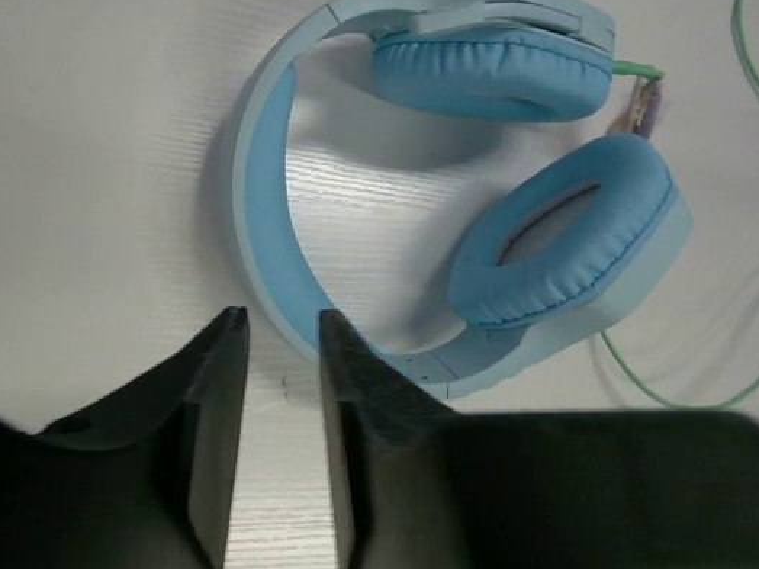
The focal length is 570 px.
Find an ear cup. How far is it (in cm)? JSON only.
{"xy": [510, 74], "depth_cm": 23.2}
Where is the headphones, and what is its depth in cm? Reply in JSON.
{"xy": [565, 256], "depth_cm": 23.5}
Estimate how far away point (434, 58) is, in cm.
23.7
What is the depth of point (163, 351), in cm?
26.3
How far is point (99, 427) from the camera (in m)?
0.072
